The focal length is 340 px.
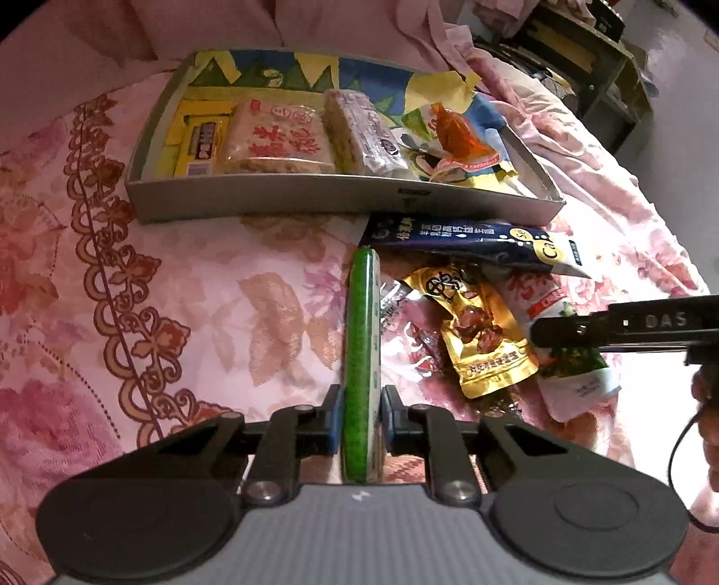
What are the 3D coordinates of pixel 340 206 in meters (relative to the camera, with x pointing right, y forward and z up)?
(-0.014, 0.211, 0.070)

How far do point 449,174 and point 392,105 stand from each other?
164 millimetres

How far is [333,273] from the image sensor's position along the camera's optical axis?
20.1 centimetres

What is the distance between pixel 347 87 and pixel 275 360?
1.066 ft

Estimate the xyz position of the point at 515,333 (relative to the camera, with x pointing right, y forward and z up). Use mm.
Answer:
(100, 201, -14)

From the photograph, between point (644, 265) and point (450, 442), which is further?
point (644, 265)

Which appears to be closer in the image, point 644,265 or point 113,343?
point 113,343

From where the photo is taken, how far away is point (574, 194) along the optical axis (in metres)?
0.382

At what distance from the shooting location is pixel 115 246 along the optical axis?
0.162 m

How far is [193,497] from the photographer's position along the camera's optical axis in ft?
0.172

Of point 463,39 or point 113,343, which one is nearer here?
point 113,343

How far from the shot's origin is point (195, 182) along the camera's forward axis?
162 millimetres

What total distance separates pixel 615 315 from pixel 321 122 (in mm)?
246

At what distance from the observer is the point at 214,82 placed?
0.270 meters

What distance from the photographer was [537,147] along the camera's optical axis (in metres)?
0.391

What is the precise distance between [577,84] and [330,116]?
833 millimetres

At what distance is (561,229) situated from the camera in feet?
1.021
